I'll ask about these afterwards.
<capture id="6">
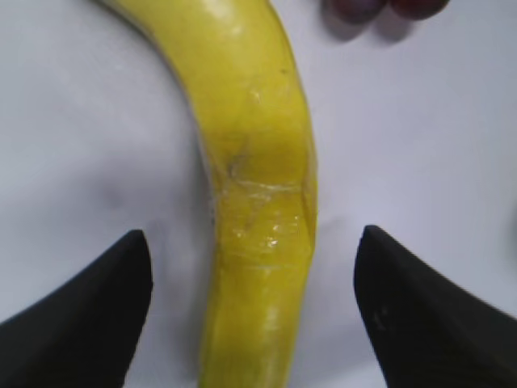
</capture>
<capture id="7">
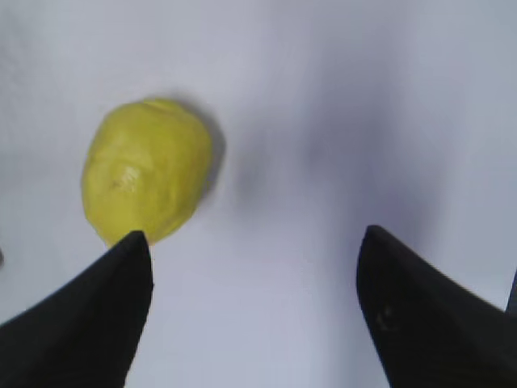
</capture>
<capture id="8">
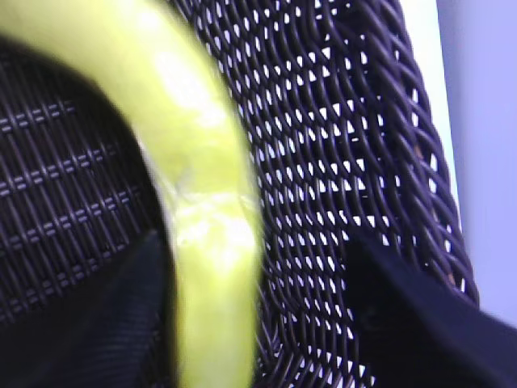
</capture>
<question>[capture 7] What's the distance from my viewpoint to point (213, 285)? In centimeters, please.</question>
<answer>27.2 cm</answer>
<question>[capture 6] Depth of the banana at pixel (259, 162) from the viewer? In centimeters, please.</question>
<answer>10.8 cm</answer>
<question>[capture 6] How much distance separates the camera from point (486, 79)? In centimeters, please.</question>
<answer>14.3 cm</answer>
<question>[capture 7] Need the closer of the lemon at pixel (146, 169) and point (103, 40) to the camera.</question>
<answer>the lemon at pixel (146, 169)</answer>
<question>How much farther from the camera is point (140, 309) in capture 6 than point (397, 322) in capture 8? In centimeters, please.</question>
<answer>2.4 cm</answer>
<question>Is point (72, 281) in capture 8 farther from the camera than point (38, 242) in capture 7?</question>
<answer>no</answer>
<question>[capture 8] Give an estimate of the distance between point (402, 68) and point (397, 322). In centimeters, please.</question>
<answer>8.3 cm</answer>
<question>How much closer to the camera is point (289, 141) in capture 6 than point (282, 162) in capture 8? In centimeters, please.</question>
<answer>7.9 cm</answer>
